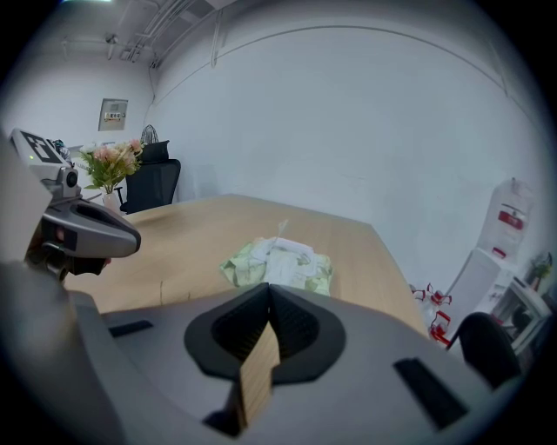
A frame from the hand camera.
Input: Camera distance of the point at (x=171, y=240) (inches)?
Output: Depth: 12.1 inches.
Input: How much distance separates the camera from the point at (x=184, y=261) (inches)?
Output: About 9.8 inches.
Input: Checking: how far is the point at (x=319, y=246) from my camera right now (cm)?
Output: 37.9 centimetres.
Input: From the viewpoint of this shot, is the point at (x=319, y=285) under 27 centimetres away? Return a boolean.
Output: True
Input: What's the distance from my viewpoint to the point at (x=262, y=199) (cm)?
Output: I'd estimate 87.0 centimetres.
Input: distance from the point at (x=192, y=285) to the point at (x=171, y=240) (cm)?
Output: Looks like 18.9 centimetres.
